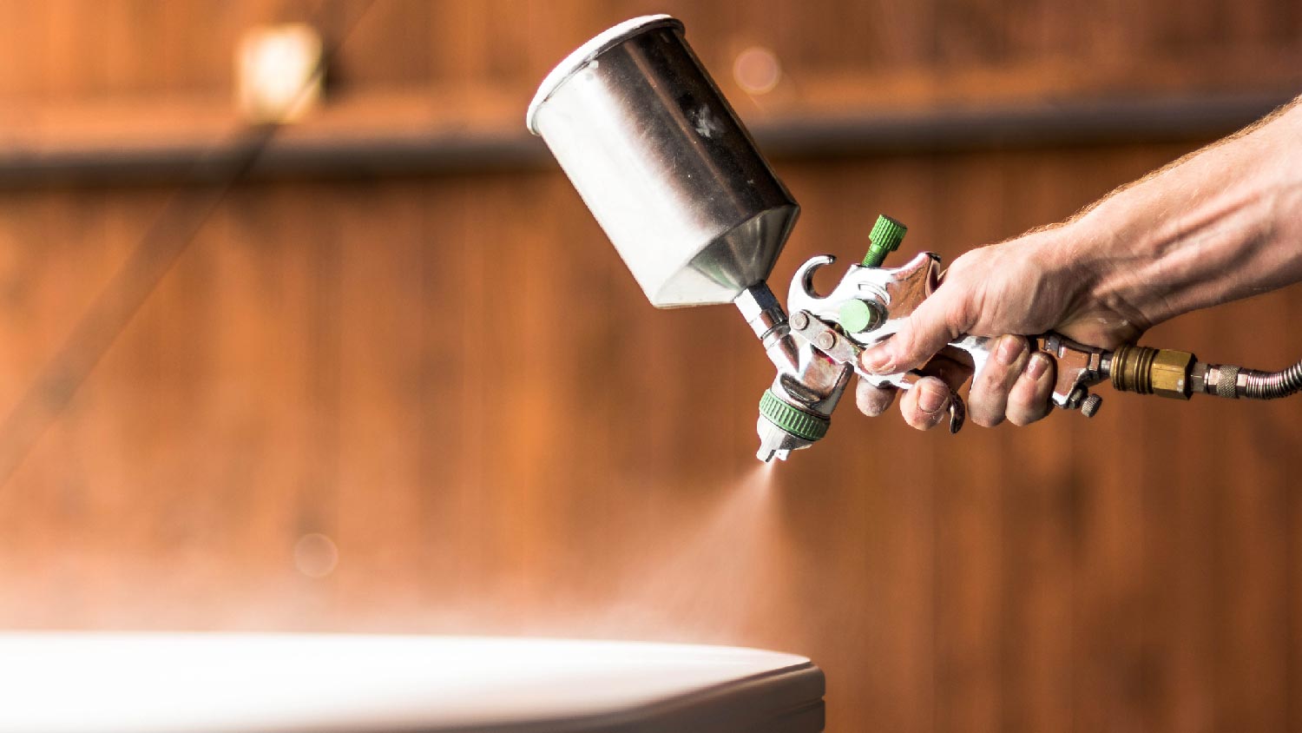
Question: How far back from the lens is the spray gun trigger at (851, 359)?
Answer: 89.1 centimeters.

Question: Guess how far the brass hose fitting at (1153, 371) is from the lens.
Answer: 83.8 centimeters.

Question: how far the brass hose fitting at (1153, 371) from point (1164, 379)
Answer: 0.7 centimeters.

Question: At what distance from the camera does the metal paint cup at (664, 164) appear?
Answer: 86.2 centimeters.

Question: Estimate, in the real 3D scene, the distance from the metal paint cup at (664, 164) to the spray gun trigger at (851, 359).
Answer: 13.6 centimeters.

